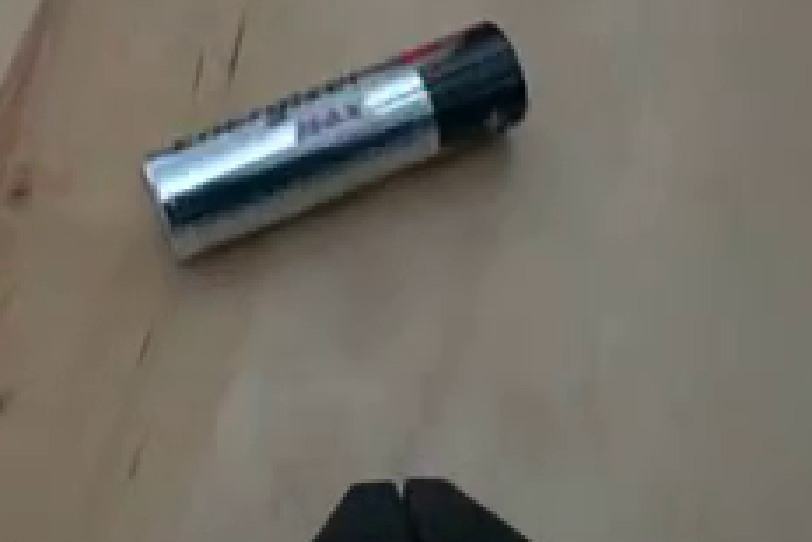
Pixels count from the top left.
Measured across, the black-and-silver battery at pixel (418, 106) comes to 14 mm.
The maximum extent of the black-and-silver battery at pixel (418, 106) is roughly 49 mm.
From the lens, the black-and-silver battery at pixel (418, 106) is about 143 mm away.
